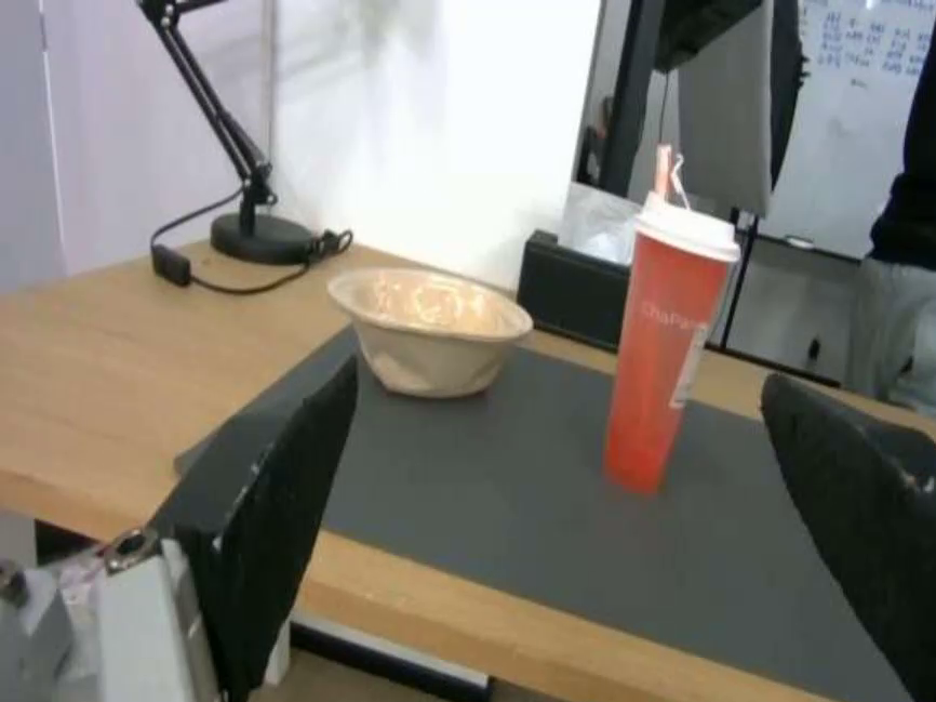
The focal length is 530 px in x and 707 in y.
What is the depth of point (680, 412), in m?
0.454
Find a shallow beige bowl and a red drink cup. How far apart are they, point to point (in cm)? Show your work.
Shallow beige bowl: at (438, 333), depth ≈ 47.7 cm
Red drink cup: at (686, 250), depth ≈ 40.2 cm
Gap in the image plane ≈ 20.6 cm
Depth gap = 47.7 - 40.2 = 7.5 cm
Total distance = √(gap in the image plane² + depth gap²) = √(20.6² + 7.5²) = 21.9 cm
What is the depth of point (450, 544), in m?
0.368
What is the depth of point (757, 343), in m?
3.099
